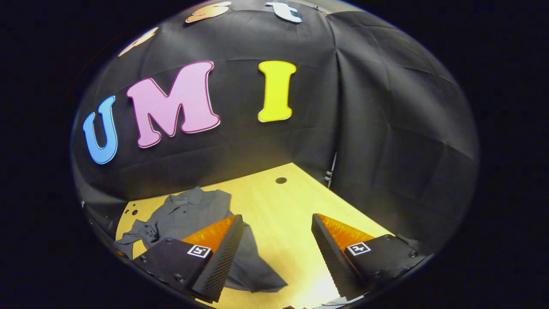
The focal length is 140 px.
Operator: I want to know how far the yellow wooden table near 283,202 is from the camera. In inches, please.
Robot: 20.3 inches
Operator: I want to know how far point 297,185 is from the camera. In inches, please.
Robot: 24.1 inches
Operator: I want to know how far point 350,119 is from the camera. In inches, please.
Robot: 24.0 inches
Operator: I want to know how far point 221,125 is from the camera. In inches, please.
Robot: 20.2 inches
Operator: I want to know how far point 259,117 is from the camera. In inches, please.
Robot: 22.2 inches
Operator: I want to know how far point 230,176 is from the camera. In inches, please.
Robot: 27.0 inches
